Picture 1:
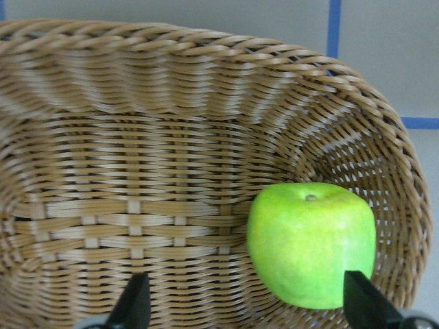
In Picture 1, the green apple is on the right.
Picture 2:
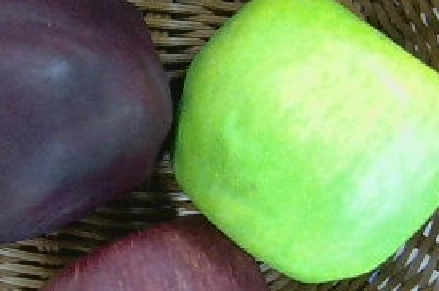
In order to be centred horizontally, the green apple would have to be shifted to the left.
